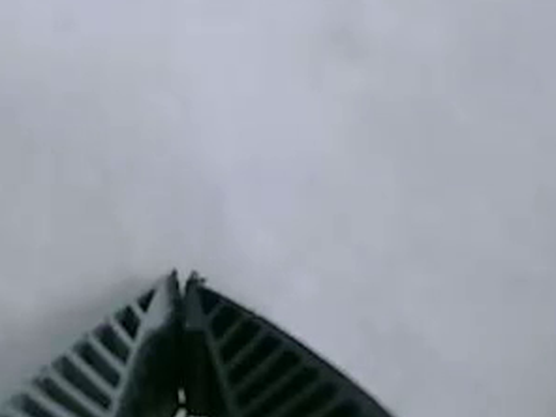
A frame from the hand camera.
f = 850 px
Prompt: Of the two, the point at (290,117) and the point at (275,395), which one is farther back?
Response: the point at (290,117)

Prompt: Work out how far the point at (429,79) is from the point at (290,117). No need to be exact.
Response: 0.02 m

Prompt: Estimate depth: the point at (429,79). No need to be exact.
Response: 0.13 m

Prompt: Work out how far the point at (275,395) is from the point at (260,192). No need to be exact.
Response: 0.04 m

